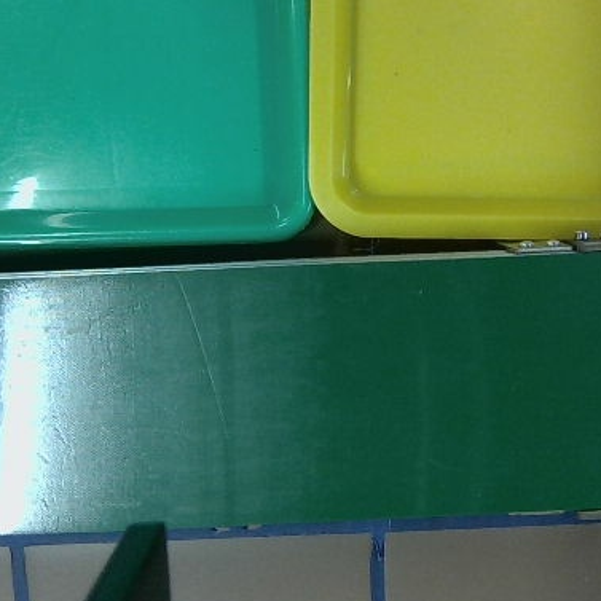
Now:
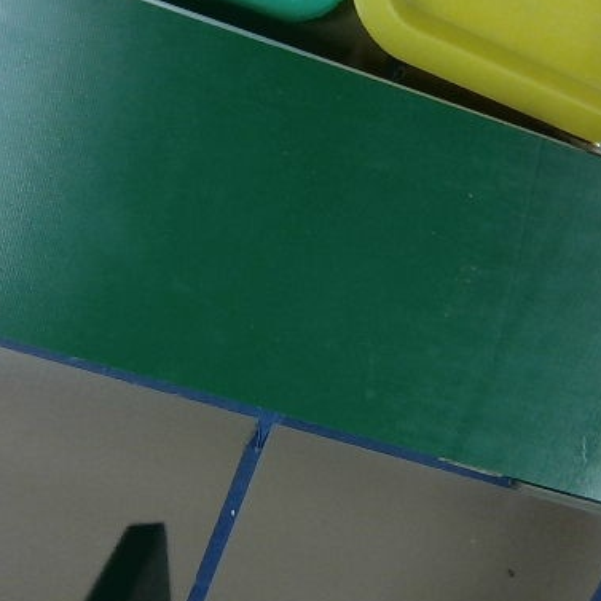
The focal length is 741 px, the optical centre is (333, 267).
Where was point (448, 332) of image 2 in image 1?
[473, 416]
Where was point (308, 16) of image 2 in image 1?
[295, 232]
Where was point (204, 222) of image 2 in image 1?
[271, 399]
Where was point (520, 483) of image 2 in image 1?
[581, 512]
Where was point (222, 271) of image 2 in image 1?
[295, 429]
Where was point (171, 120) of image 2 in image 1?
[226, 340]
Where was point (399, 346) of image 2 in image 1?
[441, 439]
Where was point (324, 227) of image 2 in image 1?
[353, 373]
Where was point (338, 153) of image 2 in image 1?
[344, 320]
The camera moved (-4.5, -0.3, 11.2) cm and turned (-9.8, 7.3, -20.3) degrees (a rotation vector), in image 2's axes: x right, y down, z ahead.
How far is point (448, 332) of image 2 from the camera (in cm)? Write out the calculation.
Same point in image 1: (473, 416)
Lens distortion: small
Corrected for the turn = (473, 416) rotated by (9.8, -7.3, 20.3) degrees = (340, 310)
Parallax in x = 340 − 448 = -108 px
Pixels from centre = 340 − 333 = 7 px
Depth = (focal length × move right − pixels from centre × move ahead) ÷ parallax = (741 × (-4.5) − 7 × 11.2) ÷ (-108) = (-3334.5 − 78.4) ÷ (-108) = -3412.9 ÷ (-108) = 31.6 cm
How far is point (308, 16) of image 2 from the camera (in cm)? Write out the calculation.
Same point in image 1: (295, 232)
Lens distortion: small
Corrected for the turn = (295, 232) rotated by (9.8, -7.3, 20.3) degrees = (237, 75)
Parallax in x = 237 − 308 = -71 px
Pixels from centre = 237 − 333 = -96 px
Depth = (focal length × move right − pixels from centre × move ahead) ÷ parallax = (741 × (-4.5) − (-96) × 11.2) ÷ (-71) = (-3334.5 − (-1075.2)) ÷ (-71) = -2259.3 ÷ (-71) = 31.8 cm
